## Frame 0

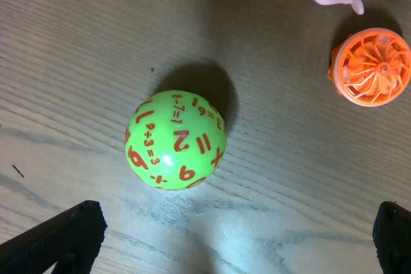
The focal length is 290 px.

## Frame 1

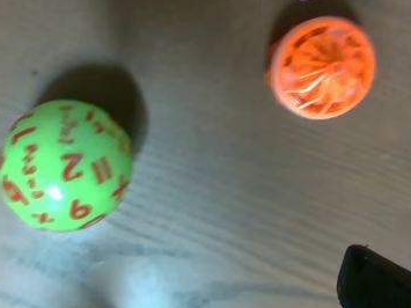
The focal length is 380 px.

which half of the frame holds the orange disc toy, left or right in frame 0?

right

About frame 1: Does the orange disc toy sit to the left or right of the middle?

right

